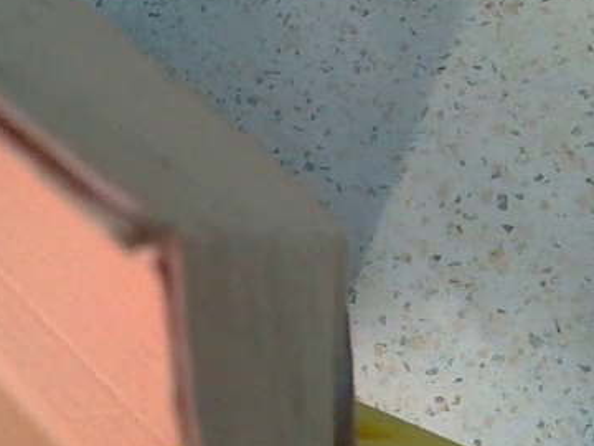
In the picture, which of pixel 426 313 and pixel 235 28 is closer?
pixel 426 313

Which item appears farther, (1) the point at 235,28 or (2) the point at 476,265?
(1) the point at 235,28

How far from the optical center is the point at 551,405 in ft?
0.586

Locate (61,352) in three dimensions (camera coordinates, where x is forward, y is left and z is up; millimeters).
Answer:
(203, 73, -40)

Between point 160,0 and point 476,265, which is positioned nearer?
point 476,265

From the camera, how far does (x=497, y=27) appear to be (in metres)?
0.194

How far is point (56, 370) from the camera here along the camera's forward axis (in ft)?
0.663

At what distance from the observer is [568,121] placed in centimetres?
18.6

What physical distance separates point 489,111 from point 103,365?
14.1cm

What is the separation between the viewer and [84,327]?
203 millimetres

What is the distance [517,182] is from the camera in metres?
0.188

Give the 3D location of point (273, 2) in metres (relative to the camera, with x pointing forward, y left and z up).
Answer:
(0.211, 0.008, 0.073)

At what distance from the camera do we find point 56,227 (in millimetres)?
209

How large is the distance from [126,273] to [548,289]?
0.127m

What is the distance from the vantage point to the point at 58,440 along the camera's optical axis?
199mm

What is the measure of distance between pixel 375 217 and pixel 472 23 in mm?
67

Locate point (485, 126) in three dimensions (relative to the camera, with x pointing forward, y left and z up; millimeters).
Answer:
(191, -57, 29)

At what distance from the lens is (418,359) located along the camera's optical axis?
0.188 m

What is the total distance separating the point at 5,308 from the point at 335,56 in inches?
5.17

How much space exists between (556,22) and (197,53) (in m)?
0.114

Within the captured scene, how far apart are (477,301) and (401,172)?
44 mm
